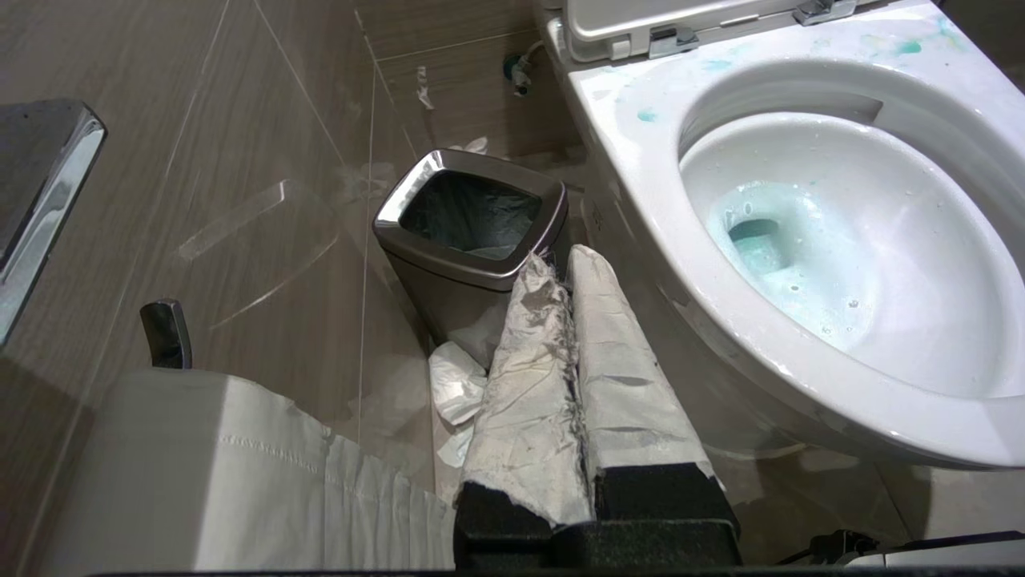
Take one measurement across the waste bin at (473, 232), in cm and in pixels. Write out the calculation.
True span ≈ 23.9 cm
Edges: (417, 310), (522, 167)
Apparent span = √((522 − 417)² + (310 − 167)²) = 177 px
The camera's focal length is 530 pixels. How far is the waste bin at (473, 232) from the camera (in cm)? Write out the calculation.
Depth = focal length × true span ÷ apparent span = 530 × 23.9 ÷ 177 = 71.6 cm
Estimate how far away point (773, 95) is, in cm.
55.4
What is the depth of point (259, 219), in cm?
39.4
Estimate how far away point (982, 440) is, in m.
0.326
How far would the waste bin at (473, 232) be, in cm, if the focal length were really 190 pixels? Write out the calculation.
Depth = focal length × true span ÷ apparent span = 190 × 23.9 ÷ 177 = 25.7 cm
